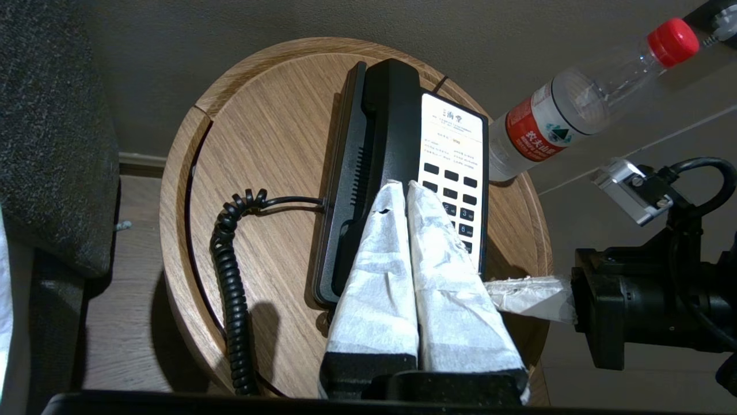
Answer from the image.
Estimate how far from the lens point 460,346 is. 6.8 cm.
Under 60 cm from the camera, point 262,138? Yes.
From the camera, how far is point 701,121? 82.0 cm.
